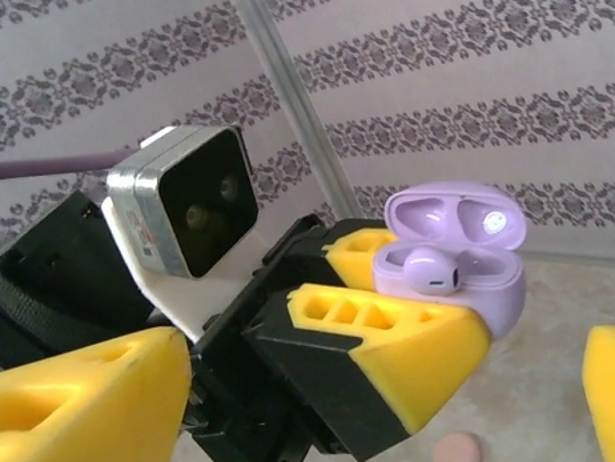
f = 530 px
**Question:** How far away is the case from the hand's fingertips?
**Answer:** 73 mm.

